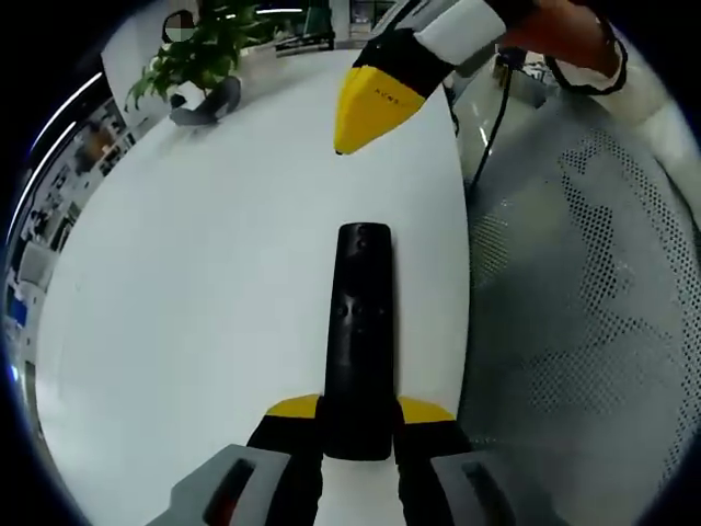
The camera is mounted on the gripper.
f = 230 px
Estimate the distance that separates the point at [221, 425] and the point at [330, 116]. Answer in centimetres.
~38.5 cm.
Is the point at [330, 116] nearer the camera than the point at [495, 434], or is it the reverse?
The point at [495, 434].
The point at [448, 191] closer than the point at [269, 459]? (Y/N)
N.
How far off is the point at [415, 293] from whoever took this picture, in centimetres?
~15.5 cm.
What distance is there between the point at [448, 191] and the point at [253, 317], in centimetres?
~19.8 cm.
